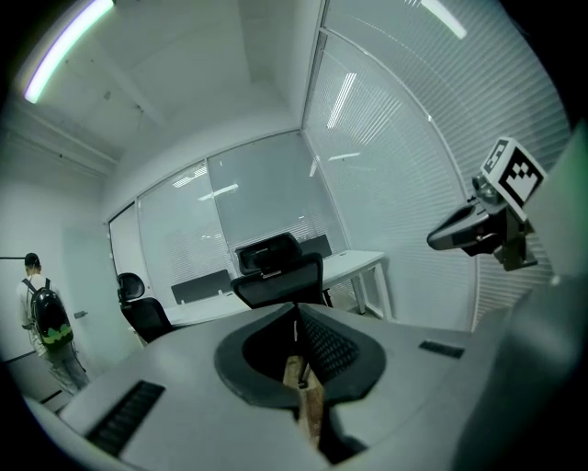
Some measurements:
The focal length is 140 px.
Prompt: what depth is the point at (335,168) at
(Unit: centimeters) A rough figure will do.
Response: 122 cm

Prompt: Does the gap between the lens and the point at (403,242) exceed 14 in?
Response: yes

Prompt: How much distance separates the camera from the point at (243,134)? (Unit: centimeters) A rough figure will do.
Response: 153 cm

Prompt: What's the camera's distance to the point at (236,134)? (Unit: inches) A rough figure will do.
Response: 60 in

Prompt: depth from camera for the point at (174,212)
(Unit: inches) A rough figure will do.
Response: 55 in

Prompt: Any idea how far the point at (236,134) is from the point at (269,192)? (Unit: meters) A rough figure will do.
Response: 0.98 m

